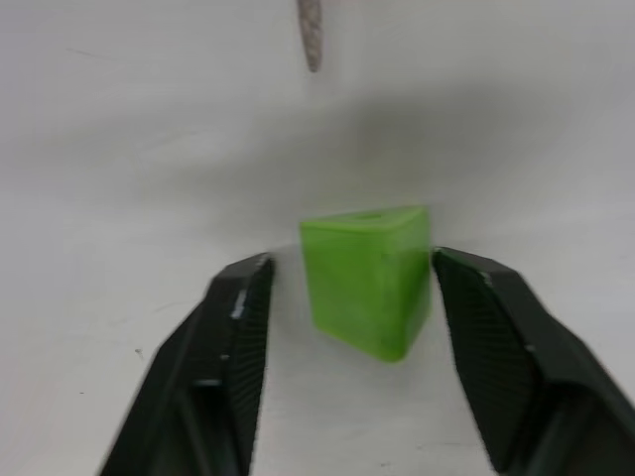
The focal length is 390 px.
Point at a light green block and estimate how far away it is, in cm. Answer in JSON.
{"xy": [367, 260], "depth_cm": 8.7}
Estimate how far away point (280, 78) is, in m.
0.091
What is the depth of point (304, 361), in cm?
9.6
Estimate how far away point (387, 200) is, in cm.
9.4
